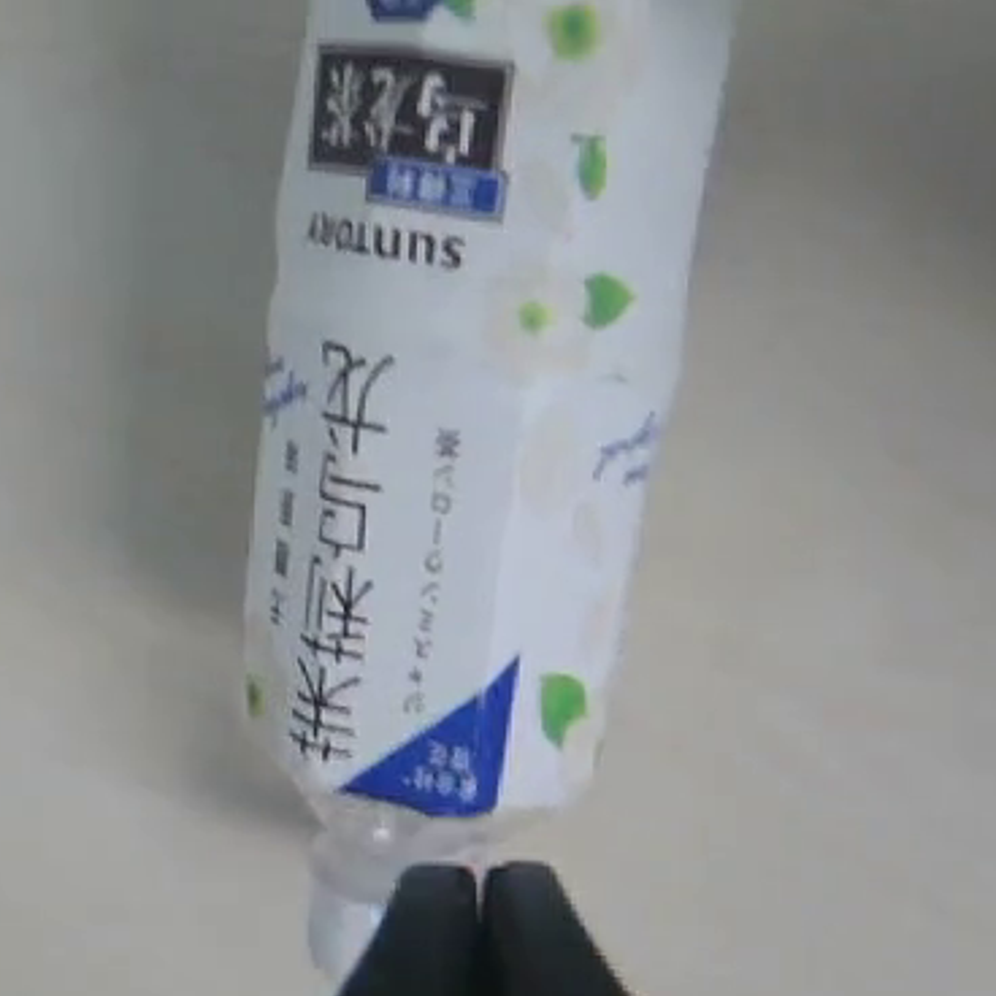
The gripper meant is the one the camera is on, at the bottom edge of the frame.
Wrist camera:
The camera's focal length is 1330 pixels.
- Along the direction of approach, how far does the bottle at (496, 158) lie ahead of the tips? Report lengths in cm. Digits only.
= 8.2
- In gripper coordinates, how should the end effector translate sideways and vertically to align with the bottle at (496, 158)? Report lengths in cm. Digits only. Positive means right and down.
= [0.3, -6.6]
